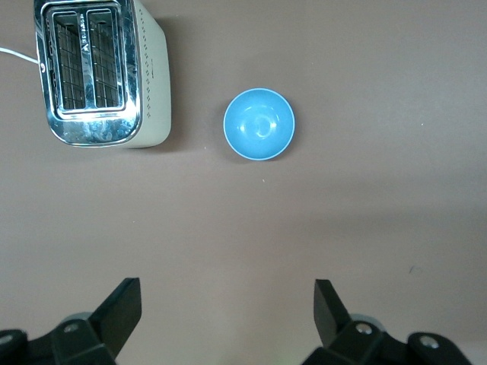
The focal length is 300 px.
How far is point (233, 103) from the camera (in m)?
0.568
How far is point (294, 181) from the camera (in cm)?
61.7
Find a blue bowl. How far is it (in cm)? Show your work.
Pixel: (259, 115)
Edges: (259, 88), (259, 160)
Apparent size = 160 − 88 = 72 px
Actual size ≈ 13.7 cm
Distance = focal length × actual size / apparent size = 300 × 13.7 / 72 = 57.1 cm
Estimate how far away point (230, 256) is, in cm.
63.9
